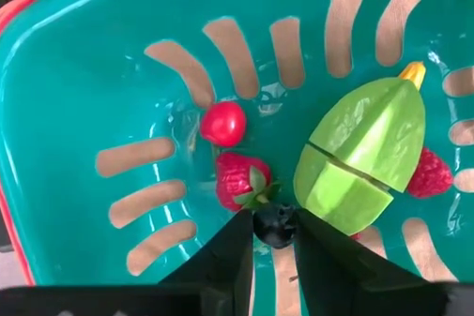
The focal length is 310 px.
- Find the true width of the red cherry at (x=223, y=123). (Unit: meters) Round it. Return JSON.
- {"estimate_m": 0.02}
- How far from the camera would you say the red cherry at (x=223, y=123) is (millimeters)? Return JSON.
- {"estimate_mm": 157}
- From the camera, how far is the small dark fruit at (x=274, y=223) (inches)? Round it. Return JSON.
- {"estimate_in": 4}
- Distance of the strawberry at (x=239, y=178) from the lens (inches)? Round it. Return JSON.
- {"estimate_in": 6}
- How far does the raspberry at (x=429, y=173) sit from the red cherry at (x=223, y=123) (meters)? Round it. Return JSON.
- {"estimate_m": 0.11}
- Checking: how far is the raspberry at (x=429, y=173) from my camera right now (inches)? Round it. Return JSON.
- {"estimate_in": 6}
